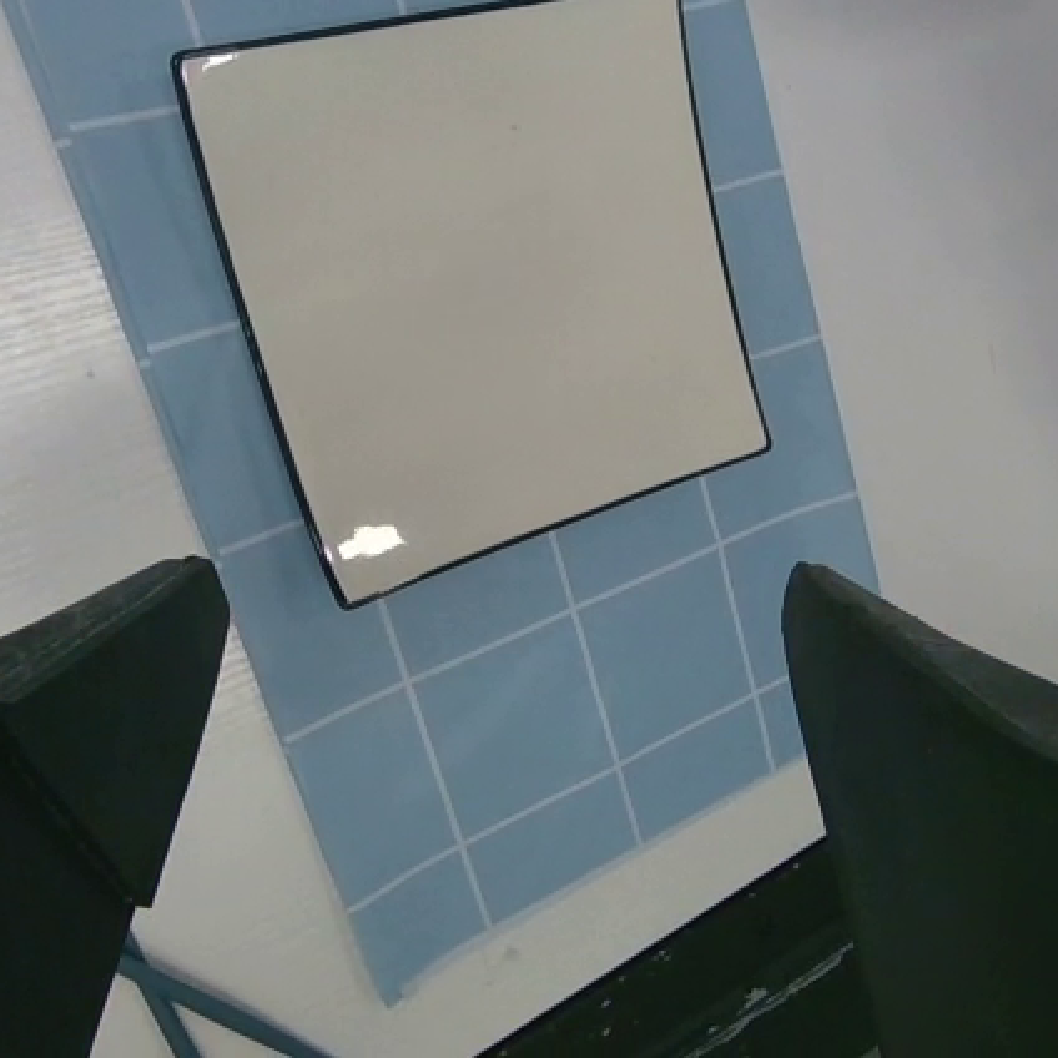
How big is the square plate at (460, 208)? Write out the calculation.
Real span ≈ 21.3 cm
Edges: (423, 17), (526, 535)
Span in pixels = sqrt((526 - 423)^2 + (535 - 17)^2) = 528 px
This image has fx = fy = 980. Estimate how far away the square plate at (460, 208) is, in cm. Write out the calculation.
Distance from the camera = focal length * real span / span in pixels = 980 * 21.3 / 528 = 39.5 cm
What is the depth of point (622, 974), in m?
0.479
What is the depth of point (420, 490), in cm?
39.6
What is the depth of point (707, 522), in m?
0.473
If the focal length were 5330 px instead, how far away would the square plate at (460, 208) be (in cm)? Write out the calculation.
Distance from the camera = focal length * real span / span in pixels = 5330 * 21.3 / 528 = 215.0 cm
